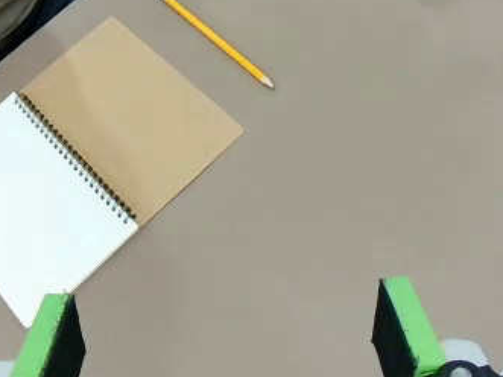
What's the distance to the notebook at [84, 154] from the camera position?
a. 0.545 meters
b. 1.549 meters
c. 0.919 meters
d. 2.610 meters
a
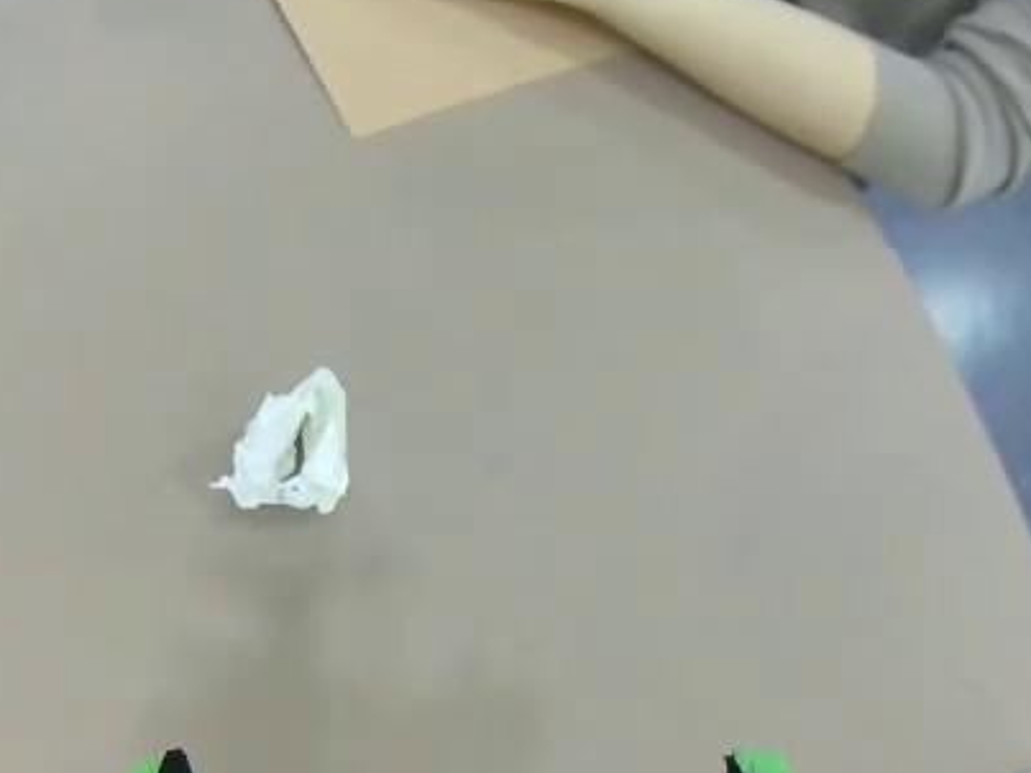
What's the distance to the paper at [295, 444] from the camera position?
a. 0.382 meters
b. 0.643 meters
a
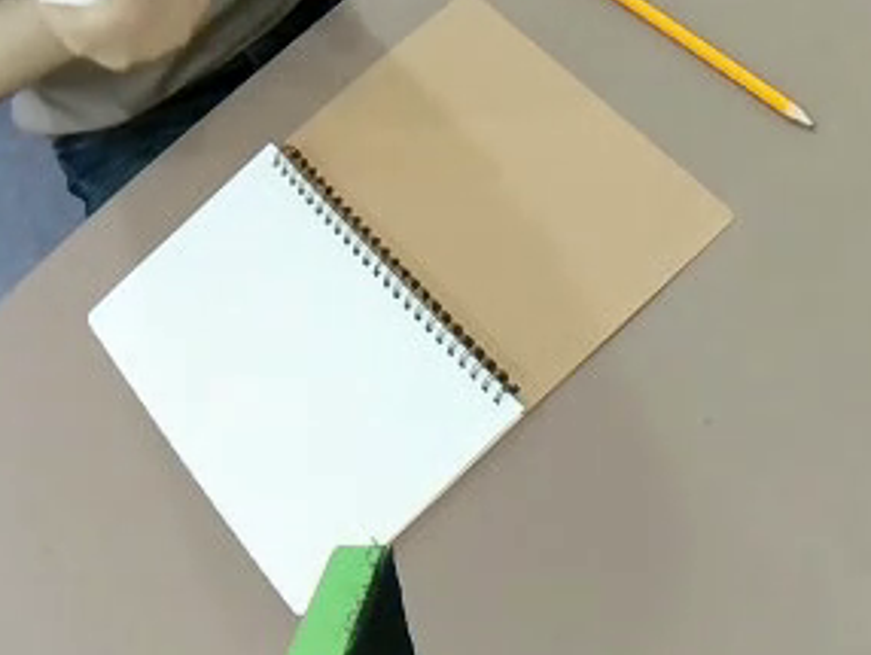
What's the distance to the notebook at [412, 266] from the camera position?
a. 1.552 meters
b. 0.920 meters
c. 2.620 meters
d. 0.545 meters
d
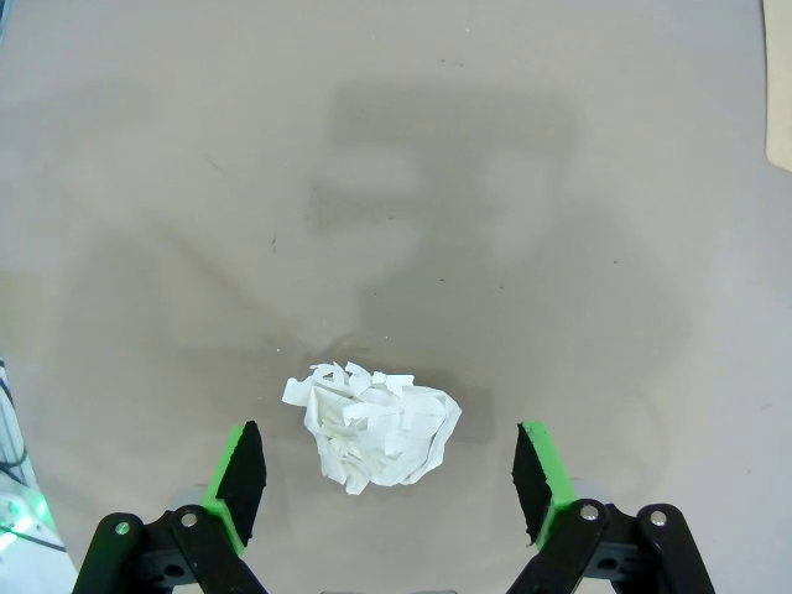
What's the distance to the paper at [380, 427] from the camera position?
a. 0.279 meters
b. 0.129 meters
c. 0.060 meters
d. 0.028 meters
b
